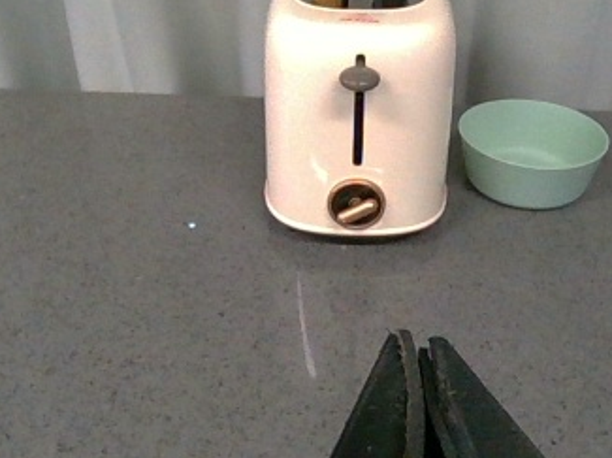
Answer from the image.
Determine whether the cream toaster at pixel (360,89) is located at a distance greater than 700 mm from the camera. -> no
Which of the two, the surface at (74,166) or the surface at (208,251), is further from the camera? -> the surface at (74,166)
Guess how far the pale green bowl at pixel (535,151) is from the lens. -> 655 mm
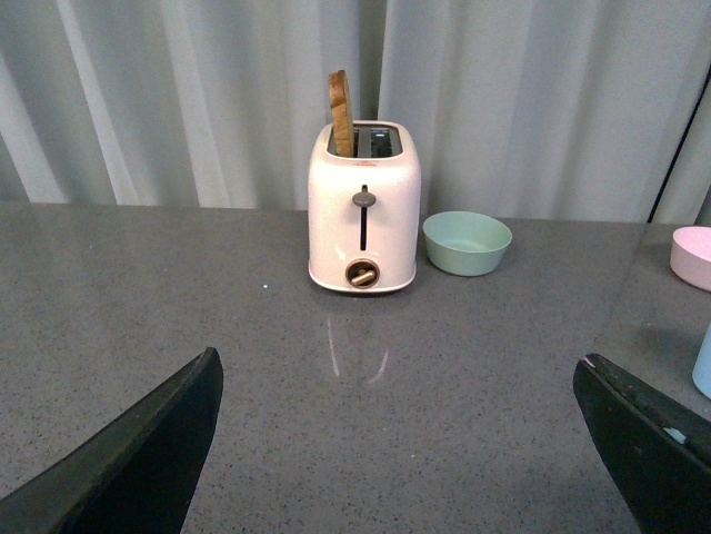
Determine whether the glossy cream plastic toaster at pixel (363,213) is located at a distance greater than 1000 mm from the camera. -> no
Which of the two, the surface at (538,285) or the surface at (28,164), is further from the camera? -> the surface at (28,164)
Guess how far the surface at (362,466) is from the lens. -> 348 mm
